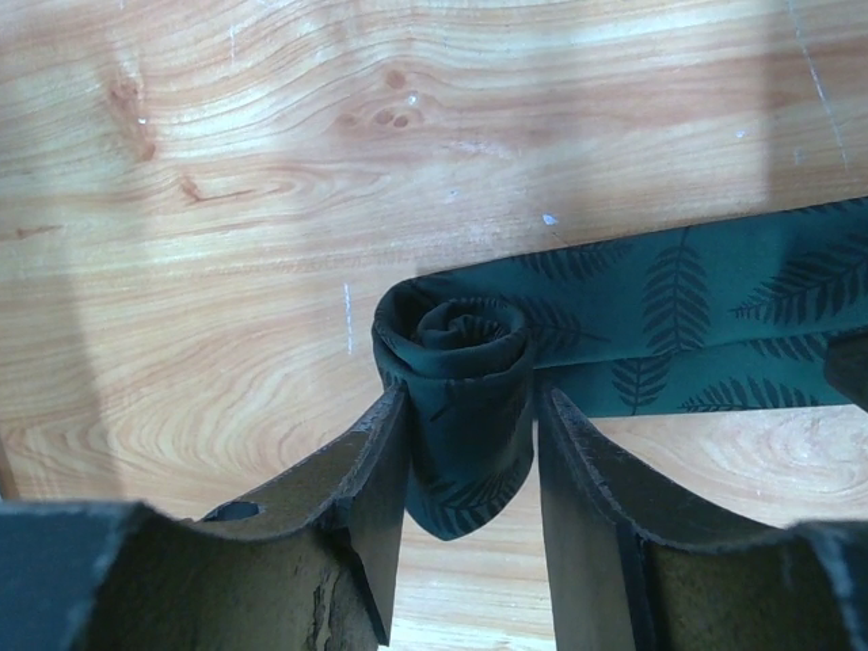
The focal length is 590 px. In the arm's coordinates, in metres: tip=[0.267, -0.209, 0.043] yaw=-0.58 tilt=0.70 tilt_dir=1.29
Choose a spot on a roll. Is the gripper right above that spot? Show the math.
Roll: pixel (455, 375)
Where the gripper would land: (475, 399)
Error right in the image ≈ -0.002 m
Error up in the image ≈ 0.009 m
Image right, in the arm's axes = (cos(yaw), sin(yaw)) = (cos(-0.58), sin(-0.58)) = (0.836, -0.548)
Image up, in the arm's axes = (-sin(yaw), cos(yaw)) = (0.548, 0.836)
Move = error right * image right + error up * image up = -0.002 * (0.836, -0.548) + 0.009 * (0.548, 0.836) = (0.003, 0.009) m
Target = tip + move = (0.267, -0.209) + (0.003, 0.009) = (0.270, -0.200) m
Distance to move = sqrt(0.003^2 + 0.009^2) = 0.009 m
Lined up (within 0.02 m)? 0.009 < 0.02, so yes
